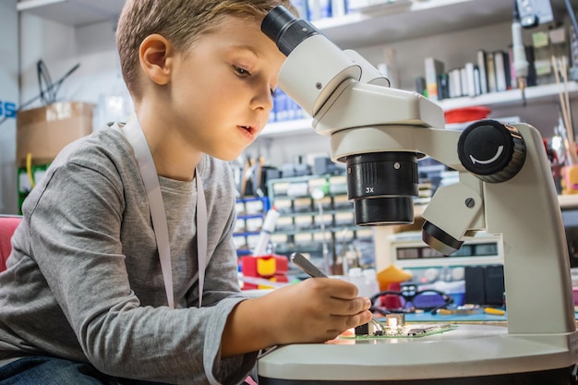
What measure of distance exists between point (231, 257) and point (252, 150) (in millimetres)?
2158

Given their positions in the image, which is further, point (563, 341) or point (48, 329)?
point (48, 329)

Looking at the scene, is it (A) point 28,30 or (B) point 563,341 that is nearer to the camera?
(B) point 563,341

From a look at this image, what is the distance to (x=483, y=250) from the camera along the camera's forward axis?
1910mm

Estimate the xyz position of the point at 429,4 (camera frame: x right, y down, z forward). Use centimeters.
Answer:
(55, -73, 237)

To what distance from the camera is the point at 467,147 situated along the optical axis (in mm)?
487

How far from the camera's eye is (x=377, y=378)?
0.42 m

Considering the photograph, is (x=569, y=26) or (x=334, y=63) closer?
(x=334, y=63)

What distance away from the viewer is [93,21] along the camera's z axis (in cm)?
342

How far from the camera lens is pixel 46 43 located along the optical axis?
11.3ft

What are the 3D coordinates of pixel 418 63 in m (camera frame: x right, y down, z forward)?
(0.59, -0.59, 2.77)

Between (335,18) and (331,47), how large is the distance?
6.87 feet

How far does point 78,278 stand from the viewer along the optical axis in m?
0.57

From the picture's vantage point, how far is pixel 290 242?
2477mm

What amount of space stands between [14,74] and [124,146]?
3094 millimetres

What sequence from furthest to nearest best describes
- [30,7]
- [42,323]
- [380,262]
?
[30,7] → [380,262] → [42,323]

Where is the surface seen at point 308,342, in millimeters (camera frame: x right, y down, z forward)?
(17, 126, 511)

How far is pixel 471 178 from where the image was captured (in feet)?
1.81

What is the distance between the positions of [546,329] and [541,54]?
208 centimetres

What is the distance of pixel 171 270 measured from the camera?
759 millimetres

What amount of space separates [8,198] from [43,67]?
2.50ft

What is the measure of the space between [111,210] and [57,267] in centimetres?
8

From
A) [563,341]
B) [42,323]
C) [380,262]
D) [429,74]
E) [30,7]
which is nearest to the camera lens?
[563,341]
